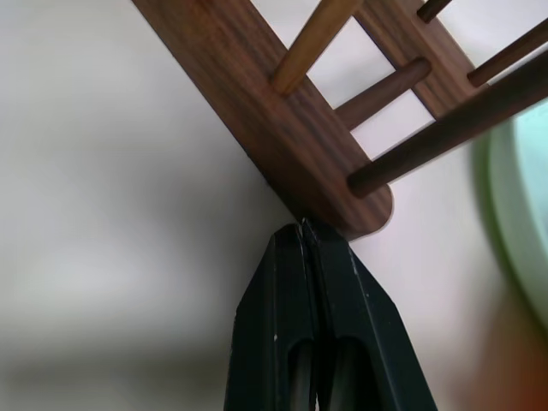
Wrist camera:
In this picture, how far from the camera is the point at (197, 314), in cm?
9.2 centimeters
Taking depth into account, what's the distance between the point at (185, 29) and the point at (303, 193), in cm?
6.1 centimeters
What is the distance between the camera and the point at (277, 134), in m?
0.094 meters
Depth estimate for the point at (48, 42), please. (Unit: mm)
98 millimeters
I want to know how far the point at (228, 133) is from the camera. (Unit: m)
0.110 meters
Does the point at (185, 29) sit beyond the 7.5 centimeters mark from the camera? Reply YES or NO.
YES
